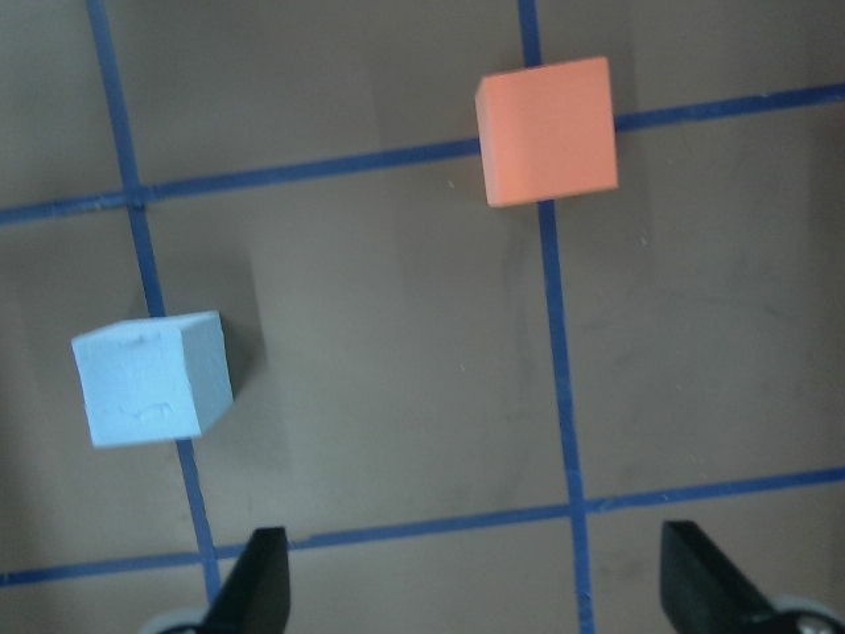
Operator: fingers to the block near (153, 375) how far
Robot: 25 cm away.
